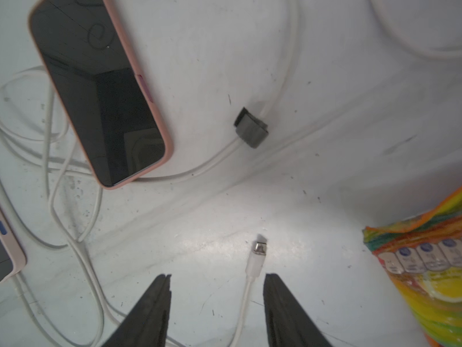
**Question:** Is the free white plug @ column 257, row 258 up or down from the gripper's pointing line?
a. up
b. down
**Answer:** b.

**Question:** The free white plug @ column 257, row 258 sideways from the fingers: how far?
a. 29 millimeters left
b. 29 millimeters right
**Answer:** b.

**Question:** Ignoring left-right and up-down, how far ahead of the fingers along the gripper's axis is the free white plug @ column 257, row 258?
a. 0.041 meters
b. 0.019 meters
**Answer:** a.

